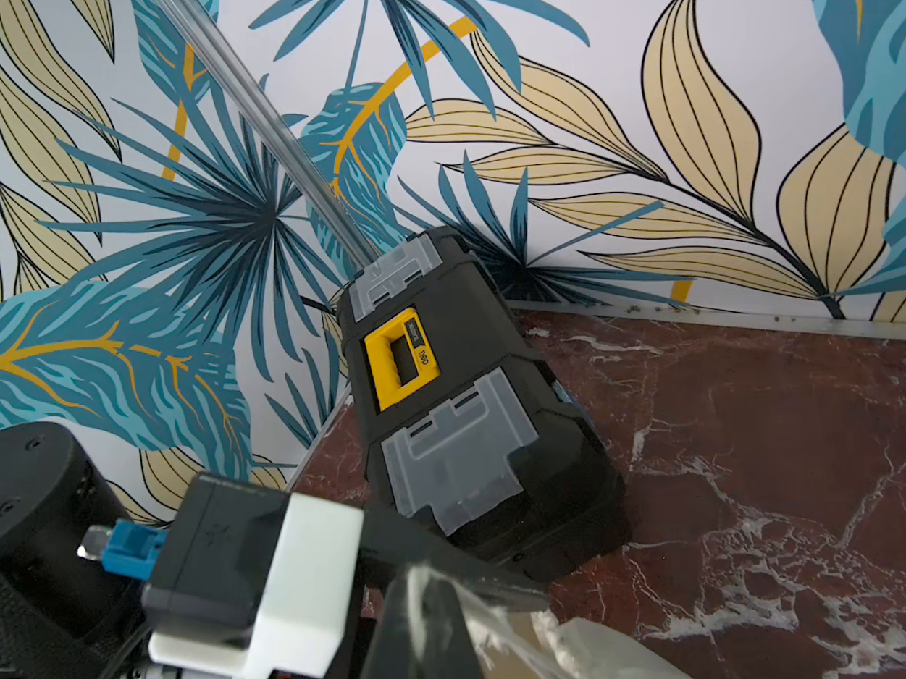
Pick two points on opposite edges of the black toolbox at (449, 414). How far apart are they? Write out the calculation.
Actual size ≈ 41.0 cm
Endpoints: (355, 278), (562, 575)
Size in the image = sqrt((562 - 355)^2 + (575 - 278)^2) = 362 px
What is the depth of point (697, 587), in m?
0.42
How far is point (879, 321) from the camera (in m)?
0.50
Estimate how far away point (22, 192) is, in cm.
55.2
